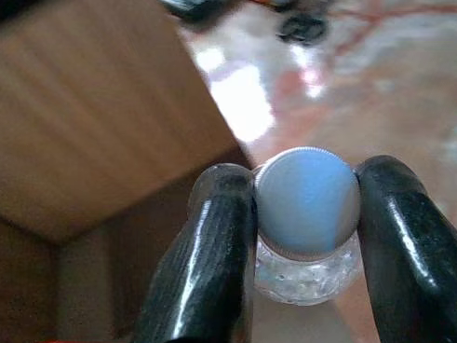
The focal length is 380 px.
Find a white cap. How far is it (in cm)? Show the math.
Position in the image: (307, 195)
Opposite edges: (304, 147), (312, 258)
Size in the image = √((312 − 304)² + (258 − 147)²) = 111 px
True size ≈ 2.7 cm
Depth = focal length × true size ÷ size in the image = 380 × 2.7 ÷ 111 = 9.2 cm
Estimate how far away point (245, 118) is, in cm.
41.0
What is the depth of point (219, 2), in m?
0.58
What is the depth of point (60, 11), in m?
0.90
